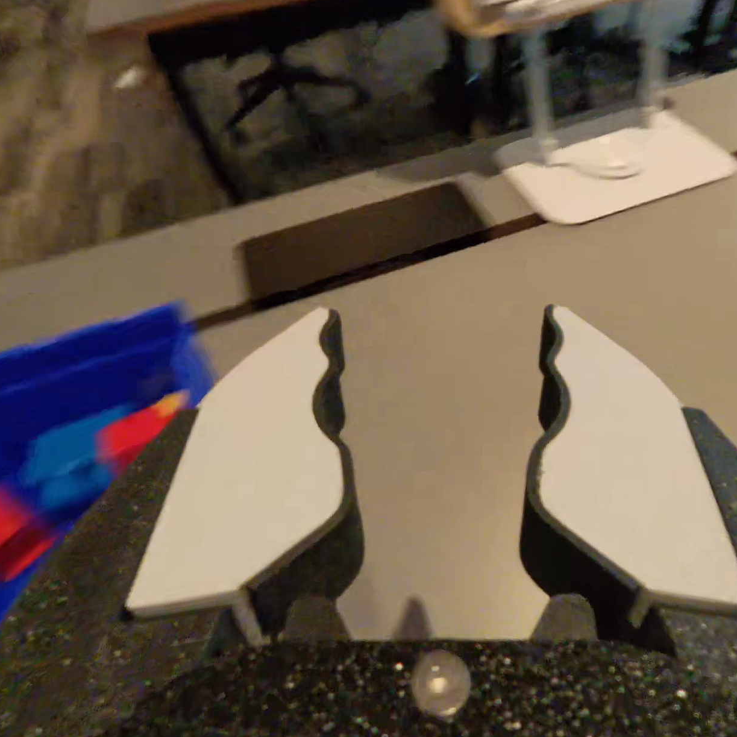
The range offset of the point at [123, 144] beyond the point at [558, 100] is 1.4 ft.
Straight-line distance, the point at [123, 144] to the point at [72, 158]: 0.7 ft.
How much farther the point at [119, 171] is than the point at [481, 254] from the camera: 6.2 ft.
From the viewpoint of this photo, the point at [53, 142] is 8.6 ft away.
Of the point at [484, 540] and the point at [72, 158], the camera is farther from the point at [72, 158].
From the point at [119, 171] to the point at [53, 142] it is 1.8 ft.
